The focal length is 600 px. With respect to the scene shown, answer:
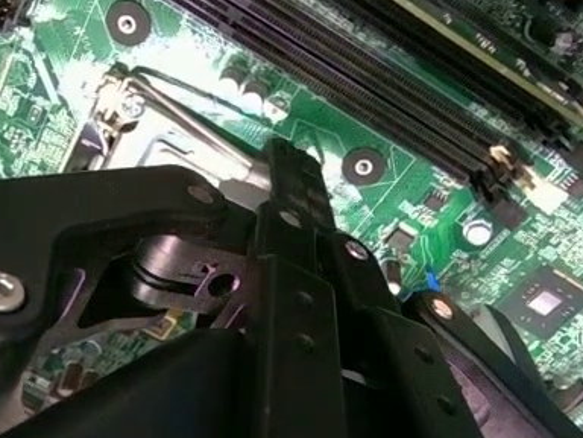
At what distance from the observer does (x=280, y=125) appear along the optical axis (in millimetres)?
167

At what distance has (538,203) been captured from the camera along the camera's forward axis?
0.500 feet

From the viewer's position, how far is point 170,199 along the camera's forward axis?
0.106 meters

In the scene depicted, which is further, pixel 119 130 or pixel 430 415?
pixel 119 130

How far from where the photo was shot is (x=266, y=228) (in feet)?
0.378

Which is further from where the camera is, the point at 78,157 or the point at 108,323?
the point at 78,157

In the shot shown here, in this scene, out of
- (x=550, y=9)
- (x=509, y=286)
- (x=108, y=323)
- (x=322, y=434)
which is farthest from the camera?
(x=509, y=286)

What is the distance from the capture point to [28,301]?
6.9 centimetres

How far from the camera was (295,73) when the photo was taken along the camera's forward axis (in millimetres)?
155

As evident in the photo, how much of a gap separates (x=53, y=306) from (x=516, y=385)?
0.267 ft

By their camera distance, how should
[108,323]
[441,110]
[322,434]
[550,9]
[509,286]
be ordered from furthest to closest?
1. [509,286]
2. [441,110]
3. [550,9]
4. [108,323]
5. [322,434]

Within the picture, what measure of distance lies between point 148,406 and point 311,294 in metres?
0.035

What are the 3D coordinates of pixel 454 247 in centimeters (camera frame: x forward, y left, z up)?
(18.3, -4.8, -0.8)

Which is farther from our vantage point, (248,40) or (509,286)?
(509,286)

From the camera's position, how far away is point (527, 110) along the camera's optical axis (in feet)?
0.507

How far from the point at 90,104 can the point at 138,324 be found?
8.3 centimetres

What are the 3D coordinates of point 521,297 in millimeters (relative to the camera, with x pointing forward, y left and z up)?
(190, -70, -24)

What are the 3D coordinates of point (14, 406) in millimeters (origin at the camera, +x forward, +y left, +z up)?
(69, 33, -22)

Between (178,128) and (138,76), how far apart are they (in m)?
0.018

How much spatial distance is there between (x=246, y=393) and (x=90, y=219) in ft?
0.117

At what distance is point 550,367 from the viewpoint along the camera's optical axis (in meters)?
0.203

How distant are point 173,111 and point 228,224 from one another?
55 millimetres

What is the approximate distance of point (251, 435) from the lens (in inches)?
2.59
